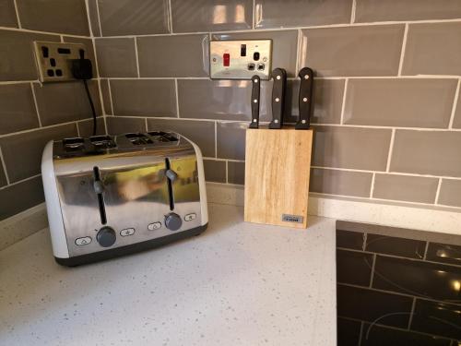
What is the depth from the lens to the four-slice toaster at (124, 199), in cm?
64.6
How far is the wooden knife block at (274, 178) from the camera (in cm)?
77.0
